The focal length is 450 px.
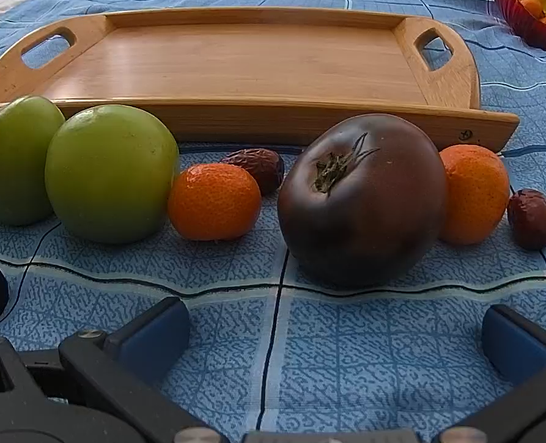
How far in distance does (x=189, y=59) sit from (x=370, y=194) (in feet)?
0.87

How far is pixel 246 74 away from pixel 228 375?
244 millimetres

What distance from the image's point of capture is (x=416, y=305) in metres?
0.15

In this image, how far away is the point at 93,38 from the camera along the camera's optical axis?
16.17 inches

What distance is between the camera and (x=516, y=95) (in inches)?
11.93

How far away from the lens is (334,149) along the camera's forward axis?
159mm

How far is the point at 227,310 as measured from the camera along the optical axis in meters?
0.16

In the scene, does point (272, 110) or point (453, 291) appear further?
point (272, 110)

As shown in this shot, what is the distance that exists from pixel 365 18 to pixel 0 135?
369 millimetres

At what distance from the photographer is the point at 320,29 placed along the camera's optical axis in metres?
0.42

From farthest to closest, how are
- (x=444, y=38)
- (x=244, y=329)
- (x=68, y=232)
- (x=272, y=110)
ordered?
(x=444, y=38) → (x=272, y=110) → (x=68, y=232) → (x=244, y=329)

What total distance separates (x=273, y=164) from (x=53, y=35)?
1.000ft

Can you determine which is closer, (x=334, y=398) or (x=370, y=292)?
(x=334, y=398)

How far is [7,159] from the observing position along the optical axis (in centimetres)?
17.4

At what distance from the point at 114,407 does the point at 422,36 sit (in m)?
0.38

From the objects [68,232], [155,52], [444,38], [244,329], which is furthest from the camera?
[155,52]

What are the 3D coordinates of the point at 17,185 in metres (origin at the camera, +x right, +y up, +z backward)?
(-0.114, 0.014, -0.179)

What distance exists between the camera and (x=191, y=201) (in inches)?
6.63

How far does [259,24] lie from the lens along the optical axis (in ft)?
1.43

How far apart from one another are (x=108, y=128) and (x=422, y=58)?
262 millimetres

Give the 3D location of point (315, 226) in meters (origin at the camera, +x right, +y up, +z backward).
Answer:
(0.014, -0.002, -0.148)

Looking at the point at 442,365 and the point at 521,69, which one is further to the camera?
the point at 521,69

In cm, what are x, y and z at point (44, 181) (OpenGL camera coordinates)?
(-9.6, 1.5, -17.4)
